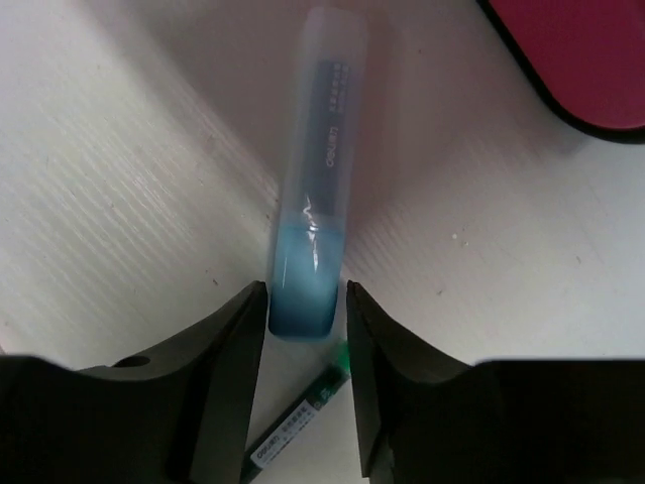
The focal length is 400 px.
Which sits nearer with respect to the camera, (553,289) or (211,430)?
(211,430)

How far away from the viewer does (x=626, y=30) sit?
0.395 ft

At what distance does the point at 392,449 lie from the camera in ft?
0.203

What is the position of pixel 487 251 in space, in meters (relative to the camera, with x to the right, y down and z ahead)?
(0.070, 0.004, 0.168)

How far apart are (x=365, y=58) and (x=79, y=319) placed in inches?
5.62

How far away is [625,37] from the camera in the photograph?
12.2 cm

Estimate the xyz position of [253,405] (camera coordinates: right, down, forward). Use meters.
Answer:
(-0.027, 0.064, 0.153)

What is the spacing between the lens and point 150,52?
138 mm

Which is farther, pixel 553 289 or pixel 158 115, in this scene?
pixel 553 289

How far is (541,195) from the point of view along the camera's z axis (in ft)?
0.563

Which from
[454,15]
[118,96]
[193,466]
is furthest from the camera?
[454,15]

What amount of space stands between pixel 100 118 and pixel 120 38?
0.093ft

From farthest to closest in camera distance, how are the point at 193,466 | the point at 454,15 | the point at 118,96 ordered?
the point at 454,15
the point at 118,96
the point at 193,466

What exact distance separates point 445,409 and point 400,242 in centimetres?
12.0

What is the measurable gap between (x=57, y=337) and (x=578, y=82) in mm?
210

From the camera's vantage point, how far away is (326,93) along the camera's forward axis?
0.146 meters

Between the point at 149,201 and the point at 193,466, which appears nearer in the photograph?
the point at 193,466

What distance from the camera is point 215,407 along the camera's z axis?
0.080m

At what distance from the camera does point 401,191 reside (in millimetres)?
159

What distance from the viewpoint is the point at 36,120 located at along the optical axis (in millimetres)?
133

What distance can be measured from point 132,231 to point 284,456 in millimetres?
105

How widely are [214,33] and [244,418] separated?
130 millimetres

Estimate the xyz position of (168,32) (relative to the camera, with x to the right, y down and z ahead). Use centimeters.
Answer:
(-5.4, -7.4, 13.8)
